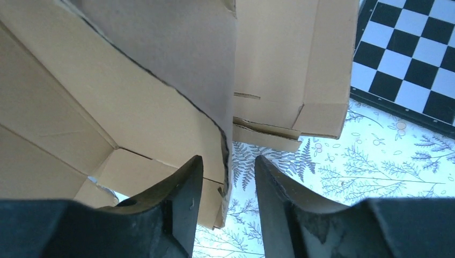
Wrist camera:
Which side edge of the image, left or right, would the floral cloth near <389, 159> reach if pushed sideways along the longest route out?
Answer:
left
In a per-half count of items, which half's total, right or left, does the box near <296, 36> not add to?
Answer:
left
